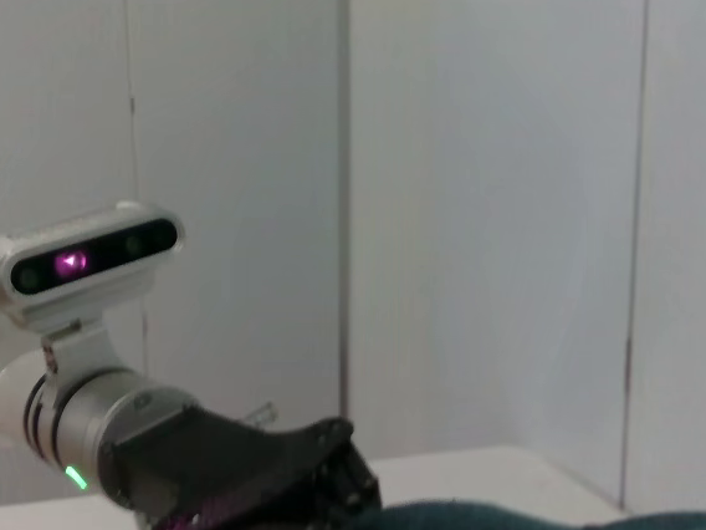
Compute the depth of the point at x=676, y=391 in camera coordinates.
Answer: 52.4 centimetres
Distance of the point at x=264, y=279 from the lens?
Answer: 116.7 centimetres
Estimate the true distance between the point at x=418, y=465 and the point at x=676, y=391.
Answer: 28.7 centimetres
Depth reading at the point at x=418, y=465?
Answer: 73.5 centimetres
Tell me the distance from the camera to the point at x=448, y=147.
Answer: 82.4 centimetres
